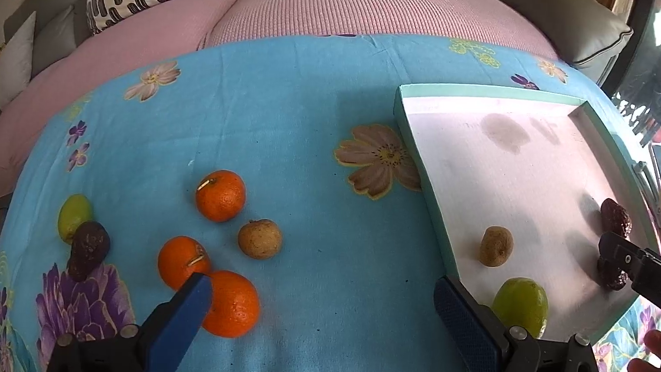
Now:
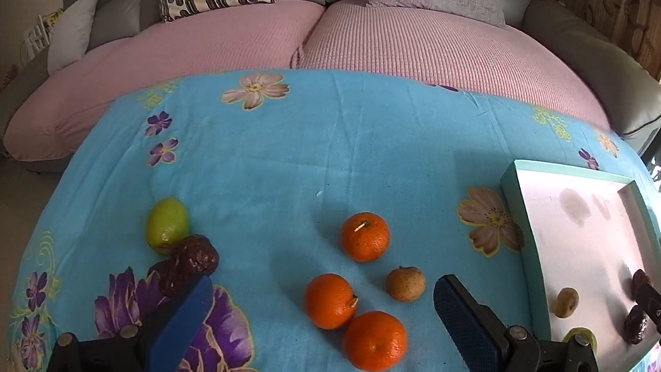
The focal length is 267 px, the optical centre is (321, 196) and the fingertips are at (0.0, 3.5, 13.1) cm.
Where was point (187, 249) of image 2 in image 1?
[79, 234]
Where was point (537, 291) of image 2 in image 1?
[441, 233]
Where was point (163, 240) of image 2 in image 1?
[69, 231]
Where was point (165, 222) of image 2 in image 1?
[70, 216]
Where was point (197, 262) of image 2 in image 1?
[87, 244]
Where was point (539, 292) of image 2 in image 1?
[443, 234]
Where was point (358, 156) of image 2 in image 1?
[230, 118]
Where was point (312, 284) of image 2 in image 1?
[162, 249]
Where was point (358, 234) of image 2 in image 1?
[203, 192]
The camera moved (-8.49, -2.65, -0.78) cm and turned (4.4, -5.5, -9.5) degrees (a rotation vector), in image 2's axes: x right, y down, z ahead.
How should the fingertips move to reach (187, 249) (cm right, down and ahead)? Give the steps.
In image 1: (79, 234)
Lens distortion: too large to triangulate
Depth by eye: about 16.8 cm
Right of the camera: about -9.5 cm
Down from the camera: about 3.7 cm
From the fingertips = (right, down, depth) - fingertips = (-9.5, 3.7, 16.8) - (0.0, 3.5, 13.1) = (-9.5, 0.2, 3.7) cm
Would the fingertips close on that exact spot? no
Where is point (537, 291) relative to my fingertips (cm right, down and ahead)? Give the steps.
In image 1: (441, 233)
Lens distortion: too large to triangulate
Depth by eye: about 14.4 cm
Right of the camera: about 16.5 cm
Down from the camera: about 7.3 cm
From the fingertips = (right, down, depth) - fingertips = (16.5, 7.3, 14.4) - (0.0, 3.5, 13.1) = (16.5, 3.8, 1.3) cm
Would the fingertips close on that exact spot? no
